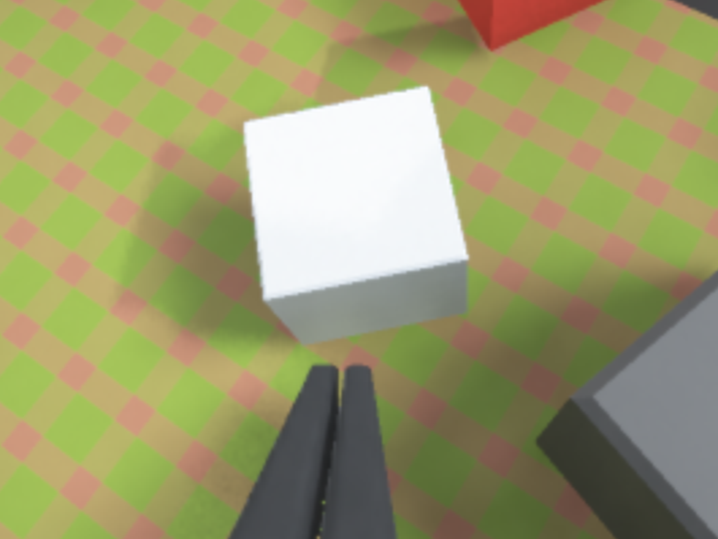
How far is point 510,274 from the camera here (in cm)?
12.9

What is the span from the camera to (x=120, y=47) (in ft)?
0.512

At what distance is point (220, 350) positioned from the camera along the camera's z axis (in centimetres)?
13.2

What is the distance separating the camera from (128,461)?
12.8 centimetres

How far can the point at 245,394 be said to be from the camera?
0.423 ft

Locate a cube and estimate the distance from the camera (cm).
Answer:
(356, 218), 10.5 cm

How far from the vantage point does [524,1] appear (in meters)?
0.132

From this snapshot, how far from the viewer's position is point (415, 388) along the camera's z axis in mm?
125
